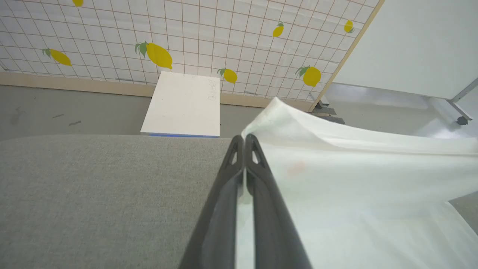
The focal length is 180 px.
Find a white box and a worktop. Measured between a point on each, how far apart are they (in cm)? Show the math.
White box: at (183, 104), depth: about 61.9 cm
Worktop: at (93, 186), depth: about 20.6 cm
Offset across the image: about 14.7 cm
Depth offset = 61.9 - 20.6 = 41.3 cm
Total distance = sqrt(offset across the image^2 + depth offset^2) = sqrt(14.7^2 + 41.3^2) = 43.8 cm
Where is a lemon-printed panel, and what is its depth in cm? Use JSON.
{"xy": [224, 37], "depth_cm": 62.1}
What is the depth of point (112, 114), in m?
0.714
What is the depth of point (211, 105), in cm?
63.6
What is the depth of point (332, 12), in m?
0.579
